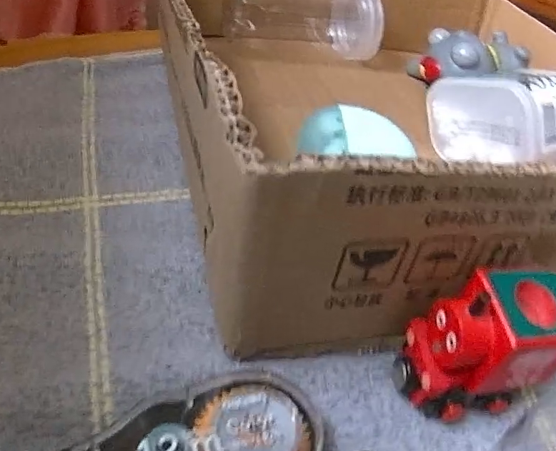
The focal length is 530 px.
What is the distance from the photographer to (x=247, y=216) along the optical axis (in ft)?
0.403

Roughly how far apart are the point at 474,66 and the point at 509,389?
0.202m

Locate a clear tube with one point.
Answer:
(309, 16)

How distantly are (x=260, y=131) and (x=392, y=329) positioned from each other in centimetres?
11.0

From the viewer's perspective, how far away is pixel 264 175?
11.5 centimetres

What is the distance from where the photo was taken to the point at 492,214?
5.66 inches

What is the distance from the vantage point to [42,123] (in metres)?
0.249

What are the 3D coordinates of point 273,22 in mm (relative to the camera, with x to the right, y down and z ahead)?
(2, -129, 320)

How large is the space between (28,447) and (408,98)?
10.57 inches

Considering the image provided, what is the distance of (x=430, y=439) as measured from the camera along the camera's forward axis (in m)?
0.156

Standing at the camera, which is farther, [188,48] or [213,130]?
[188,48]

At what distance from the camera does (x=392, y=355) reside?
17.6cm

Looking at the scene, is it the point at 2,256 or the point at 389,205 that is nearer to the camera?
the point at 389,205

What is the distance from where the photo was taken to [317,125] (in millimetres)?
211

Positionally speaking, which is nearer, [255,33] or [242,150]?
[242,150]

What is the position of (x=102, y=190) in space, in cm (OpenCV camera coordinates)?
(-7.3, -1.6, 21.6)

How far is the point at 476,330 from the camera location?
0.449 feet

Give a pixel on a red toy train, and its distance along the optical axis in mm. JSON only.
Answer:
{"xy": [487, 344], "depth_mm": 137}

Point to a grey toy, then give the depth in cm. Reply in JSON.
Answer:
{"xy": [466, 55], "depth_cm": 28.8}

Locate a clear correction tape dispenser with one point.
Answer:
(237, 444)

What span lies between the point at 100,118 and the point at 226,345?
0.155 m

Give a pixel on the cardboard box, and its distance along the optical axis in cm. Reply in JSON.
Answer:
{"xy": [466, 237], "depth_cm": 14.7}
